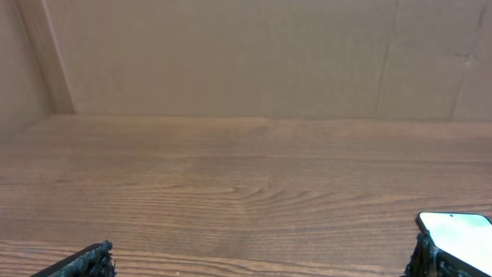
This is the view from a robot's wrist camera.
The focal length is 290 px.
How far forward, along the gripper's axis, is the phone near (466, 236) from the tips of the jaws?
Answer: roughly 17.0 cm
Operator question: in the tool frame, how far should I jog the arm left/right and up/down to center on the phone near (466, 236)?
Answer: 22.8 cm right, then 14.0 cm down
